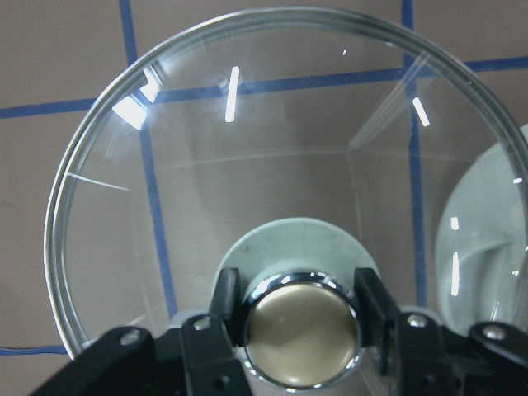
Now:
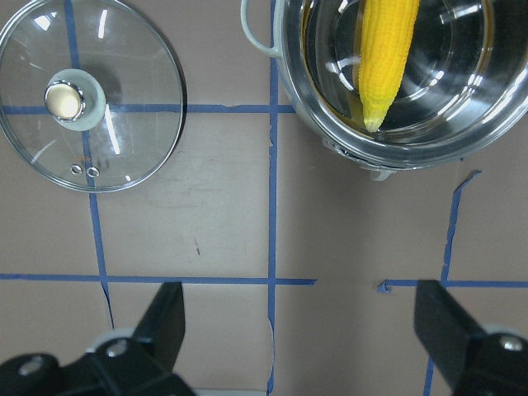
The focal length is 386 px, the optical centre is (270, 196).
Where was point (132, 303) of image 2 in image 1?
out of view
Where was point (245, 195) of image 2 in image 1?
out of view
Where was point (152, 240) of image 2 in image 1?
out of view
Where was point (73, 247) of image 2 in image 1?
out of view
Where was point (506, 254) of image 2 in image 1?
out of view
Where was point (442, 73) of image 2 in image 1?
out of view
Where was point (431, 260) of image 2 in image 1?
out of view
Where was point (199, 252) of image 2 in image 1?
out of view
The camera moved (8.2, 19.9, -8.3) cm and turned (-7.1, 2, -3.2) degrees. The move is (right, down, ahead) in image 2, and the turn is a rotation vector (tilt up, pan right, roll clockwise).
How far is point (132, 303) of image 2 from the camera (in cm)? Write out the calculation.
Match in image 1: out of view, so can't triangulate
Depth by eye ≈ 55.1 cm
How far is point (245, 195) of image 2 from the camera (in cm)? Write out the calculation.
Match in image 1: out of view, so can't triangulate
Depth by eye ≈ 50.4 cm
